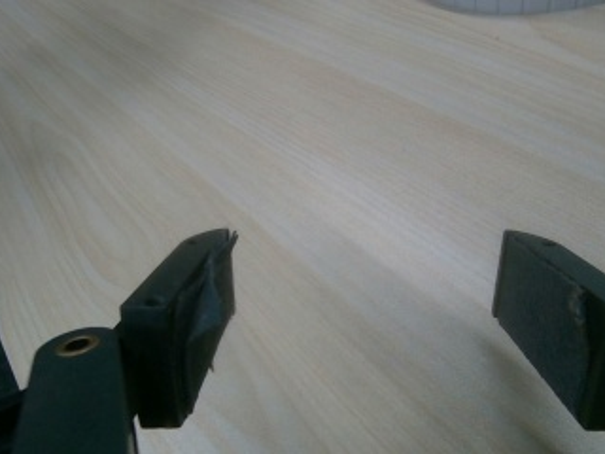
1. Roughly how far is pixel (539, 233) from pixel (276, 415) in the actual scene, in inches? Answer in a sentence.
Measured in 3D, the distance from pixel (539, 233) to pixel (276, 415) is 4.0 in.
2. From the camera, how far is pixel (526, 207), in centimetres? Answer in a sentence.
The distance from the camera to pixel (526, 207) is 13.4 cm.
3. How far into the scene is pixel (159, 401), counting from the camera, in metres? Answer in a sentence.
Looking through the camera, pixel (159, 401) is about 0.070 m away.
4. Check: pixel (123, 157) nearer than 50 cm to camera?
yes
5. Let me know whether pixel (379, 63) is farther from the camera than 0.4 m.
no
